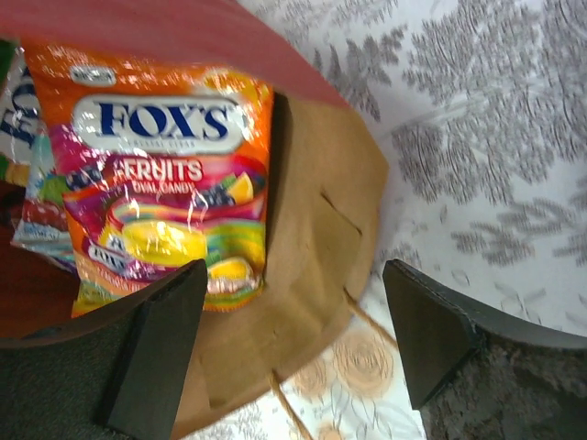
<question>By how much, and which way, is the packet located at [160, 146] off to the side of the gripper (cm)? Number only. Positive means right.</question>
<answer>-7.6</answer>
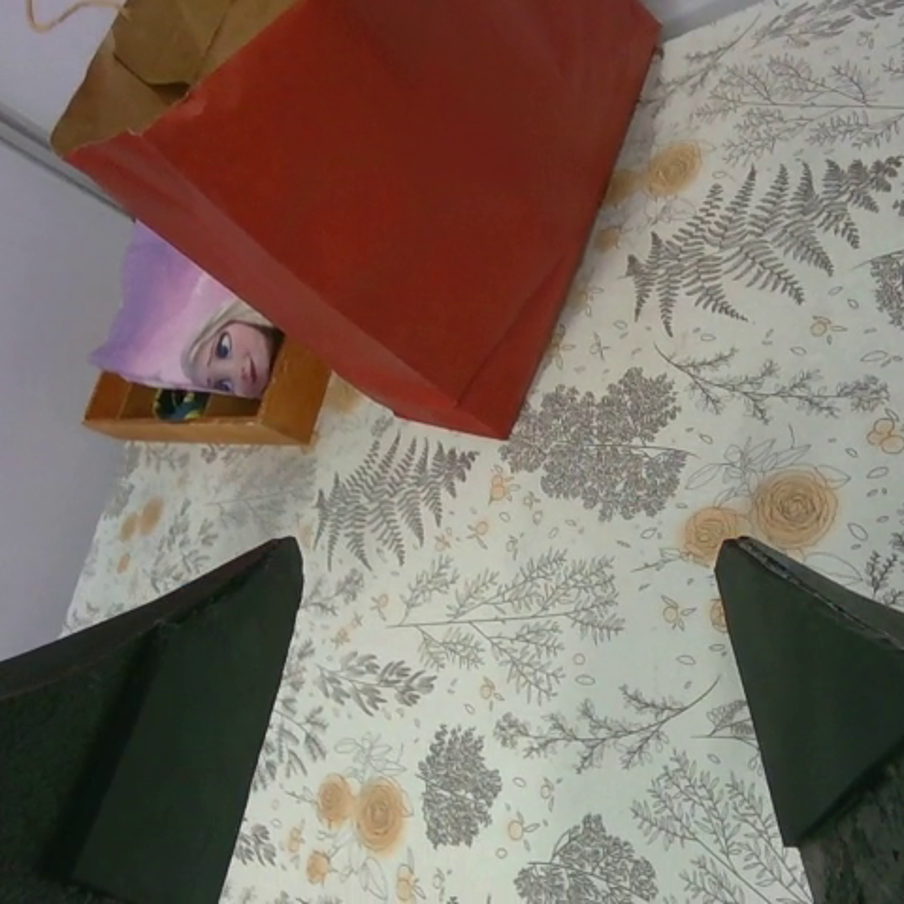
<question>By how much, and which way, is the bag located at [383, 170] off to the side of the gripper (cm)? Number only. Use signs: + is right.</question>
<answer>-6.0</answer>
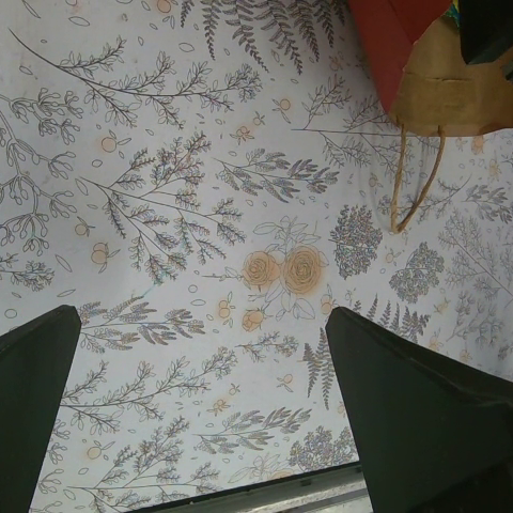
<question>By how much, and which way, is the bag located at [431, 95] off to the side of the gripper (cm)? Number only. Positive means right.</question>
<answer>19.5</answer>
